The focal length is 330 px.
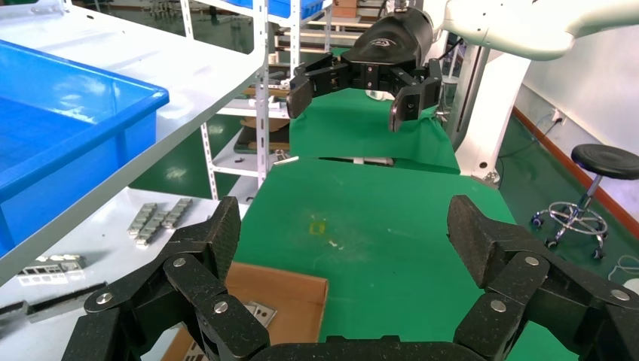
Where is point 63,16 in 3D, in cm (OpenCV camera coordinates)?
(-54.5, -35.7, 69.0)

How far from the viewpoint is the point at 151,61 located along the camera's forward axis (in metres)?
0.61

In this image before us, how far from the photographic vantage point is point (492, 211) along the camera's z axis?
770 mm

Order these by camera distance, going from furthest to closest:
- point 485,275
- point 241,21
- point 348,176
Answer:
1. point 241,21
2. point 348,176
3. point 485,275

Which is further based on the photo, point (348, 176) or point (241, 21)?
point (241, 21)

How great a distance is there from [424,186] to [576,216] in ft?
5.66

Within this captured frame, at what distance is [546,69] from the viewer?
315.7 centimetres

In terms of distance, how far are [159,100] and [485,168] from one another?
76.76 inches

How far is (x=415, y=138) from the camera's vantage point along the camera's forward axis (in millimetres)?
1394

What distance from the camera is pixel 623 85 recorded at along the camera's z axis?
231.9cm

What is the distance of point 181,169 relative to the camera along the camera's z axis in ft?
7.34

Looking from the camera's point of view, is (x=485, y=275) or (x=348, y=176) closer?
(x=485, y=275)

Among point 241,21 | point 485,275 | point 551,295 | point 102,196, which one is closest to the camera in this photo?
point 551,295

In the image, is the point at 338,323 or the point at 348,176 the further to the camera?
the point at 348,176

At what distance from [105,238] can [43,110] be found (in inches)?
19.11

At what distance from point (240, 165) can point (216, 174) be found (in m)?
0.48

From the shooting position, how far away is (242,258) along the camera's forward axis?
0.61 meters

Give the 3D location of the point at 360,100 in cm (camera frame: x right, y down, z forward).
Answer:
(17.3, -36.2, 140.7)

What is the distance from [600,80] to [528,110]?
83.9cm

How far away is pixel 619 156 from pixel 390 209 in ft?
6.02

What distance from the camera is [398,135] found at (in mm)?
1396

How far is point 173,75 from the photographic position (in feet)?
1.92

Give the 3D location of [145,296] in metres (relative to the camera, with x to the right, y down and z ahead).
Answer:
(-0.053, 0.034, 0.098)
